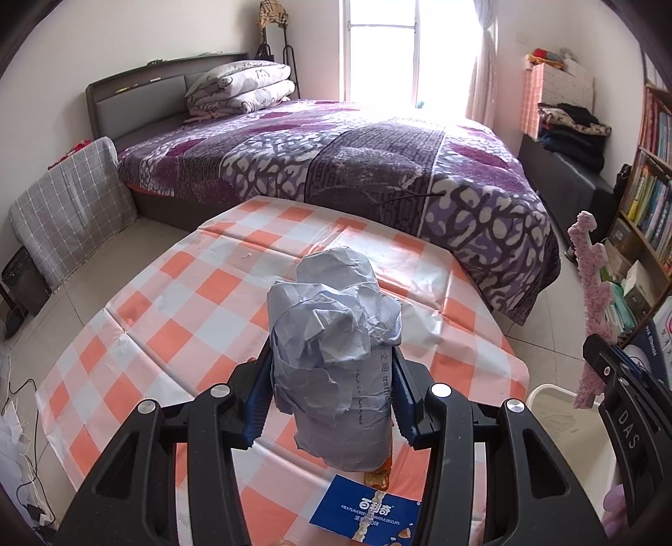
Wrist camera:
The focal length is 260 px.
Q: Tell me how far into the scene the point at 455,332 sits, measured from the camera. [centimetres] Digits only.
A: 29.6
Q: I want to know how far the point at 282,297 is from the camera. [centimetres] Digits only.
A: 8.9
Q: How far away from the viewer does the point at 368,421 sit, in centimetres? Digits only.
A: 7.9
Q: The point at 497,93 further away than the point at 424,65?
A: Nope
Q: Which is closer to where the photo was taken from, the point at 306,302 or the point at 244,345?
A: point at 306,302
